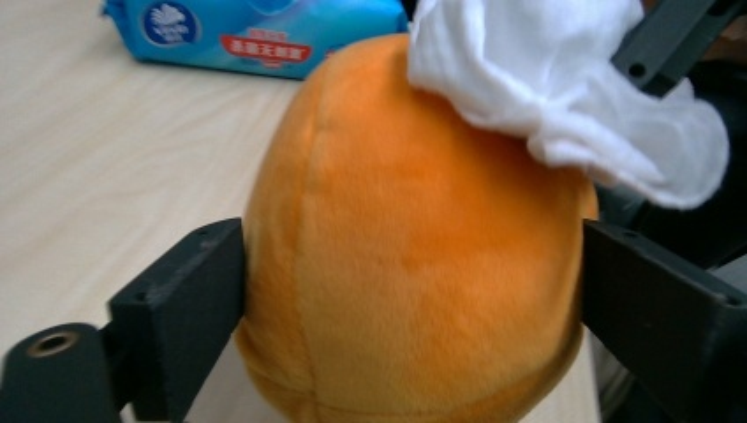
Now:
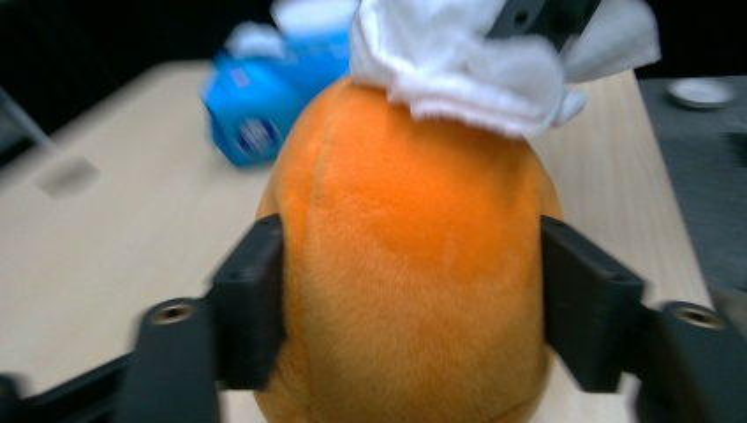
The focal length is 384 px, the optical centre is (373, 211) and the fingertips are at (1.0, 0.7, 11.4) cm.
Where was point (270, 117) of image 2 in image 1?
[195, 8]
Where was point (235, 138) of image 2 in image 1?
[141, 19]
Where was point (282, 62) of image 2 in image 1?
out of view
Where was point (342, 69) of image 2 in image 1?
out of view
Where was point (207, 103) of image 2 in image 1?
out of view
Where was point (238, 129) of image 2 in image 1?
[148, 12]
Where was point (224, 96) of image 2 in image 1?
out of view
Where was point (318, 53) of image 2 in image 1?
out of view
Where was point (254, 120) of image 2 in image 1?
[171, 8]
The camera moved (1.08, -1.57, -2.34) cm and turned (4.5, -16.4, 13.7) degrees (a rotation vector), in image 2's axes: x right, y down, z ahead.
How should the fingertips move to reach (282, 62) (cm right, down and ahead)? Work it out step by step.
Same point in image 1: out of view, so can't triangulate
Depth: about 30.0 cm
Right of the camera = (x - centre x) * depth / focal length = (282 - 373) * 30.0 / 384 = -7.1 cm
Down from the camera = (y - centre y) * depth / focal length = (62 - 211) * 30.0 / 384 = -11.6 cm
Offset = (right, down, depth) - fingertips = (-7.1, -11.6, 30.0) - (1.0, 0.7, 11.4) = (-8.1, -12.3, 18.6) cm
If I closed now, would that point be between the fingertips? no
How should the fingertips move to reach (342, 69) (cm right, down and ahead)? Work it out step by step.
Same point in image 1: out of view, so can't triangulate
Depth: about 29.2 cm
Right of the camera = (x - centre x) * depth / focal length = (342 - 373) * 29.2 / 384 = -2.4 cm
Down from the camera = (y - centre y) * depth / focal length = (69 - 211) * 29.2 / 384 = -10.8 cm
Offset = (right, down, depth) - fingertips = (-2.4, -10.8, 29.2) - (1.0, 0.7, 11.4) = (-3.4, -11.5, 17.8) cm
If I closed now, would that point be between the fingertips? no
